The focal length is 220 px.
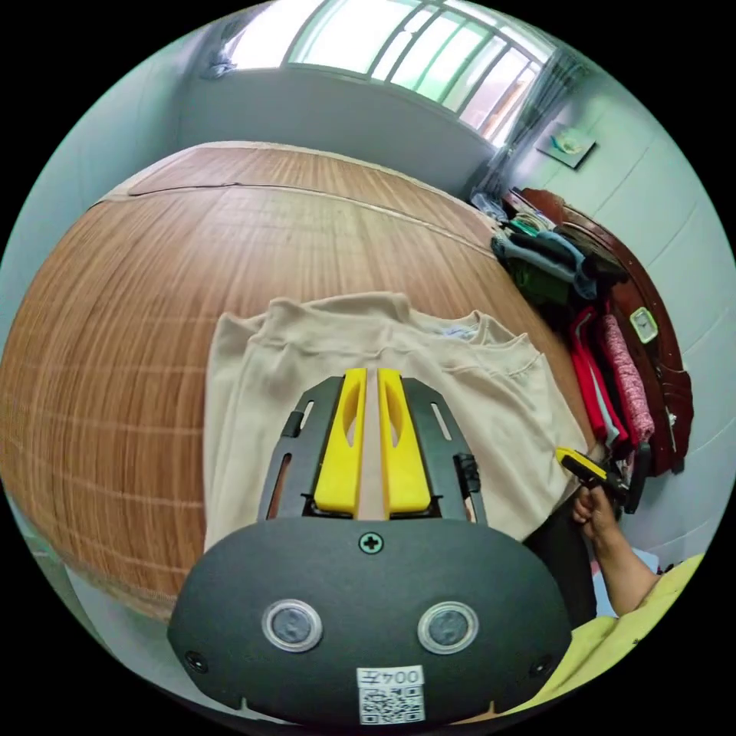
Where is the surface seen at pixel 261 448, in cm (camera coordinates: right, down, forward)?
(-9.6, 6.4, 17.1)

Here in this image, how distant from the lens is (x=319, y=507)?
6.0cm

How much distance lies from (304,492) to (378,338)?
0.230 m

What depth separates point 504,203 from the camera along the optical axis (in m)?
1.334

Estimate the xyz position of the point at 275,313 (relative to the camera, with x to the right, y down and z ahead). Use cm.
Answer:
(-10.7, -7.0, 22.5)

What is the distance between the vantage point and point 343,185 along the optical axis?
1.781 ft

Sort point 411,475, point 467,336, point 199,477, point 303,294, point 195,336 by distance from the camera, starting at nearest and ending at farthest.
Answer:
point 411,475
point 199,477
point 195,336
point 303,294
point 467,336

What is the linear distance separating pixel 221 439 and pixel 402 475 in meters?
0.166

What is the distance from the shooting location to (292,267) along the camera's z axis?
11.98 inches

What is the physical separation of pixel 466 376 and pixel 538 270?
0.684 m

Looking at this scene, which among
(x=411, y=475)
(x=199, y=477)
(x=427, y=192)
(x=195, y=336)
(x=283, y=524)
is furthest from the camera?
(x=427, y=192)

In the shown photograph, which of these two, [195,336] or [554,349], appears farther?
[554,349]

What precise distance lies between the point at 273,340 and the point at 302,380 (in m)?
0.054

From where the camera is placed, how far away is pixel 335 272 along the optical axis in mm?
332

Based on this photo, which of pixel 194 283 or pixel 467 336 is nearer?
pixel 194 283

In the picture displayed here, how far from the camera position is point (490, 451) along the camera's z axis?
0.794 feet

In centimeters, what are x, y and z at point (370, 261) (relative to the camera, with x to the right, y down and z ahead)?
(0.0, -21.8, 38.1)

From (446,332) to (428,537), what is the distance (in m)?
0.346

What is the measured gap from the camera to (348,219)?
43.3 cm

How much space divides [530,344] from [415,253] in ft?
1.178

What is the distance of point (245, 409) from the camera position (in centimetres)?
17.6

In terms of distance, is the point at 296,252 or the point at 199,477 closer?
the point at 199,477

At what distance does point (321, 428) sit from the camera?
0.085m
